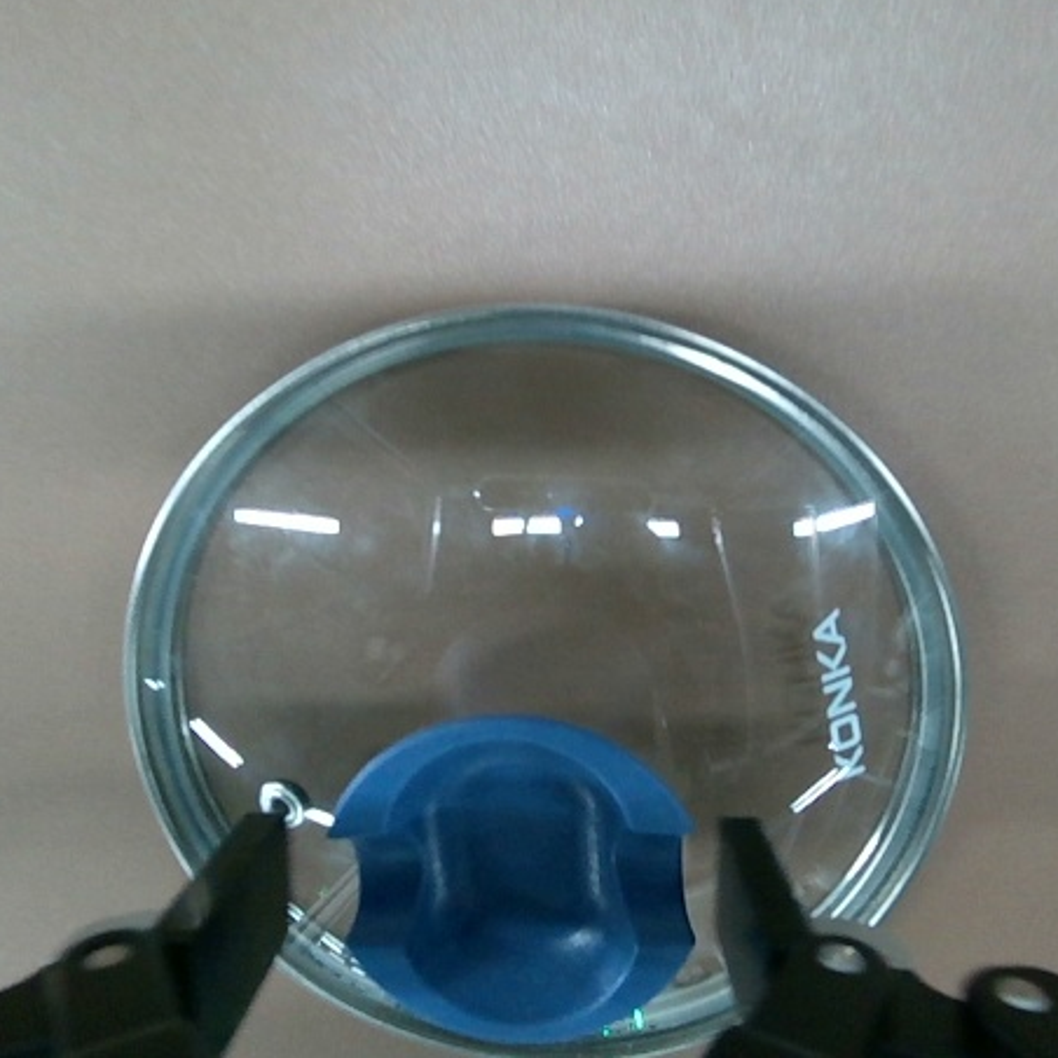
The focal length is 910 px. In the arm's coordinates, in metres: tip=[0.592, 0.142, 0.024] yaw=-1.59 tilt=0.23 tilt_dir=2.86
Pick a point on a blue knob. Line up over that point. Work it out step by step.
Blue knob: pixel (506, 885)
Where the gripper would land: (505, 849)
Error right in the picture ~ 0.002 m
Error up in the picture ~ 0.004 m
Picture right, in the arm's axes = (cos(yaw), sin(yaw)) = (cos(-1.59), sin(-1.59)) = (-0.019, -1.000)
Picture up, in the arm's axes = (-sin(yaw), cos(yaw)) = (1.000, -0.019)
Move = error right * picture right + error up * picture up = 0.002 * (-0.019, -1.000) + 0.004 * (1.000, -0.019) = (0.004, -0.002) m
New position = tip + move = (0.592, 0.142) + (0.004, -0.002) = (0.596, 0.140) m
Length of the move = sqrt(0.004**2 + (-0.002)**2) = 0.004 m
Lined up before moving (within 0.02 m)? 0.004 < 0.02, so yes
